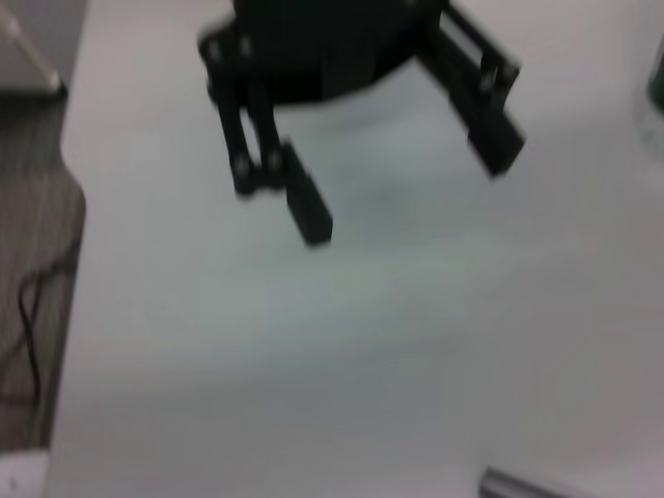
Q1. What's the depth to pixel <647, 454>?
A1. About 10.1 in

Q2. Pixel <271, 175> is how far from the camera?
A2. About 7.8 in

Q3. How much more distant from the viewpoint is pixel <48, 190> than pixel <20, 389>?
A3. About 8.7 in

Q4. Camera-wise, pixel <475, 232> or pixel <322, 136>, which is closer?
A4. Pixel <475, 232>

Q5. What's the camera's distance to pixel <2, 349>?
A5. About 45.2 in

